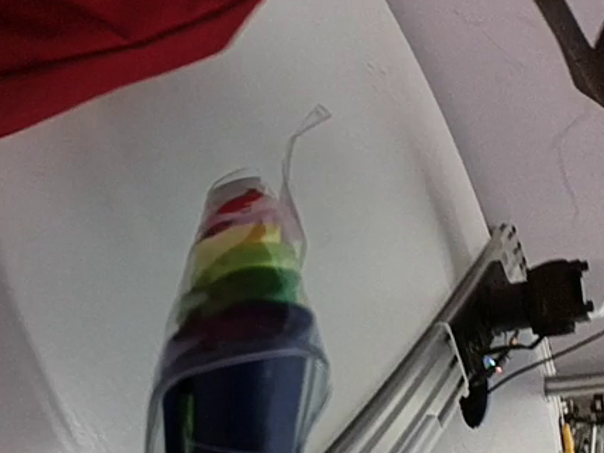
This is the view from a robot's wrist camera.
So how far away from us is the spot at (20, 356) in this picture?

Maybe 8.7 in.

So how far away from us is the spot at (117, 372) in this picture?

Maybe 10.2 in.

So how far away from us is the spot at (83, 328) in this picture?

Maybe 9.9 in.

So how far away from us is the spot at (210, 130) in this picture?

Maybe 14.3 in.

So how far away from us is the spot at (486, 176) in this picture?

Maybe 28.9 in.

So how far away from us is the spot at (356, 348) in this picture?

Maybe 16.6 in.

